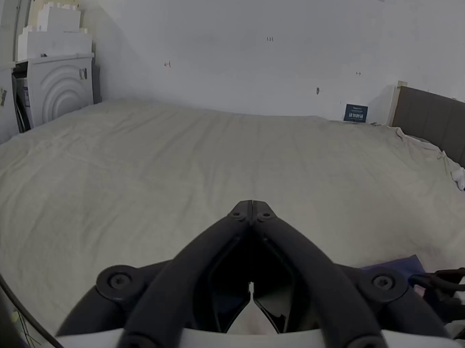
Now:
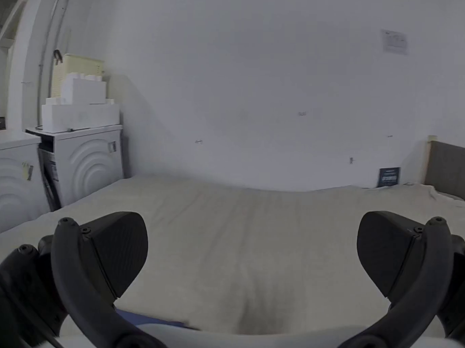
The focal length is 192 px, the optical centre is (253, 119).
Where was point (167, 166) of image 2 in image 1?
[136, 92]
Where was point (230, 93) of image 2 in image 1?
[201, 16]
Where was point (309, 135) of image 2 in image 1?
[276, 61]
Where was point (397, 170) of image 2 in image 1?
[364, 109]
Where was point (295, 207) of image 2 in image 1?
[257, 124]
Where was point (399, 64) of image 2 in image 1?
[373, 8]
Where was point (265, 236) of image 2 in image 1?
[222, 141]
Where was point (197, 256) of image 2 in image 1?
[150, 153]
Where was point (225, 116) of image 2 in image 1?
[195, 38]
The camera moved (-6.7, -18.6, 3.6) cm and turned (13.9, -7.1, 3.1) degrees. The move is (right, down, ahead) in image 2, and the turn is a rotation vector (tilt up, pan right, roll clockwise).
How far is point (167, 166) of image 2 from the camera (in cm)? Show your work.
Same point in image 1: (136, 92)
Lens distortion: too large to triangulate
Depth by eye ≈ 125.3 cm
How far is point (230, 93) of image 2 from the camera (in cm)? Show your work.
Same point in image 1: (201, 16)
Lens distortion: too large to triangulate
Depth by eye ≈ 117.0 cm
